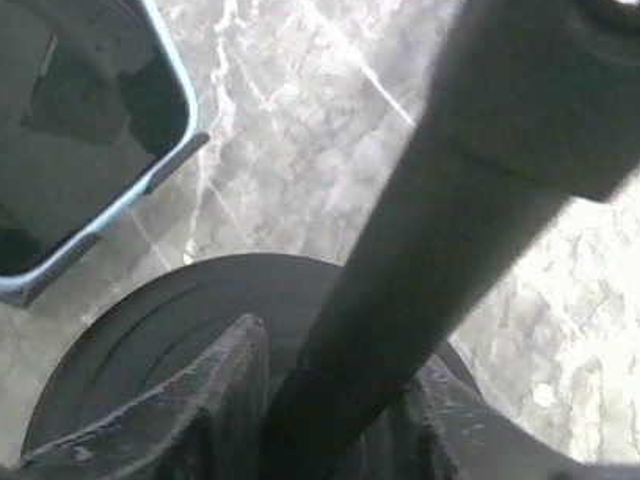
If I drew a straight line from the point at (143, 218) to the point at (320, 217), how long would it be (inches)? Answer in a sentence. The segment joining the point at (143, 218) and the point at (320, 217) has a length of 2.1 inches.
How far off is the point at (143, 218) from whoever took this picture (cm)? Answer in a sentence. The point at (143, 218) sits 19.6 centimeters from the camera.
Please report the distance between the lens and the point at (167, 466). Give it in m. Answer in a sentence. Seen from the camera, the point at (167, 466) lies at a depth of 0.074 meters.
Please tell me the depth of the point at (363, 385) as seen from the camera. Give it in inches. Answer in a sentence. From where the picture was taken, the point at (363, 385) is about 3.7 inches away.
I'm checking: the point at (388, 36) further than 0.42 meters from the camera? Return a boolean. false
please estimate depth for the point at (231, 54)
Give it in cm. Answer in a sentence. The point at (231, 54) is at a depth of 24.3 centimeters.
